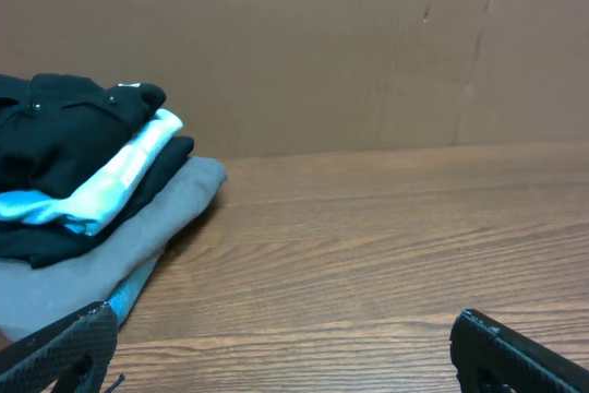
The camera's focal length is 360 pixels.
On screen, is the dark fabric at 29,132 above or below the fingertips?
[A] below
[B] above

[B]

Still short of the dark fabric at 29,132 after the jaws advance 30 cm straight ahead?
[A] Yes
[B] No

[B]

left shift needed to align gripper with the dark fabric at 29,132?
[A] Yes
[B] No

[A]

